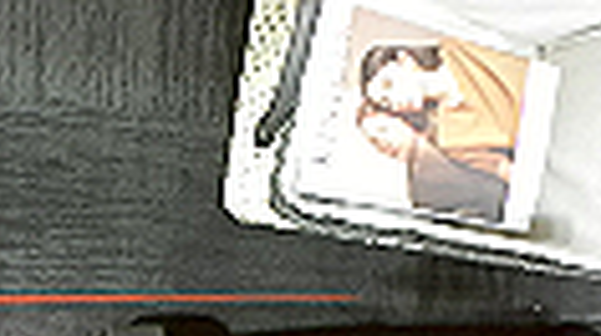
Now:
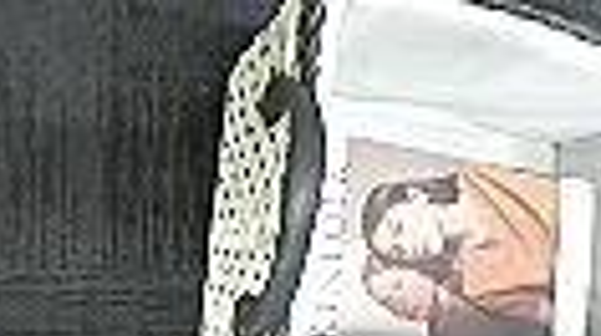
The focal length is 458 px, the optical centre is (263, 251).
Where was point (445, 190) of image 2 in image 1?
[430, 58]
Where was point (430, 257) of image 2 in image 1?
[412, 110]
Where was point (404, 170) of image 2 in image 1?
[398, 36]
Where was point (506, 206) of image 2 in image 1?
[480, 78]
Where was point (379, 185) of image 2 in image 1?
[376, 46]
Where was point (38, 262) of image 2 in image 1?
[105, 101]
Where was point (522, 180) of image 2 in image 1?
[496, 59]
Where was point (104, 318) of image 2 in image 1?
[153, 153]
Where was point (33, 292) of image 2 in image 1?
[100, 125]
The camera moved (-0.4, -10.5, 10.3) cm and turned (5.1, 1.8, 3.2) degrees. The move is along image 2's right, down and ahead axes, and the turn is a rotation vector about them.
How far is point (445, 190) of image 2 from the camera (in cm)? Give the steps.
Match in image 1: (430, 58)
Lens distortion: small
Without the rotation = (430, 58) rotated by (-5.1, -1.8, -3.2) degrees = (399, 98)
Disparity in y = 98 − 190 = -92 px
Pixels from centre = 98 − 251 = -153 px
Depth = (focal length × move down − pixels from centre × move ahead) / disparity = (458 × (-10.5) − (-153) × 10.3) / (-92) = (-4809 − (-1575.9)) / (-92) = -3233.1 / (-92) = 35.1 cm
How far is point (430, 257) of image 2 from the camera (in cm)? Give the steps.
Match in image 1: (412, 110)
Lens distortion: small
Without the rotation = (412, 110) rotated by (-5.1, -1.8, -3.2) degrees = (386, 147)
Disparity in y = 147 − 257 = -110 px
Pixels from centre = 147 − 251 = -104 px
Depth = (focal length × move down − pixels from centre × move ahead) / disparity = (458 × (-10.5) − (-104) × 10.3) / (-110) = (-4809 − (-1071.2)) / (-110) = -3737.8 / (-110) = 34.0 cm
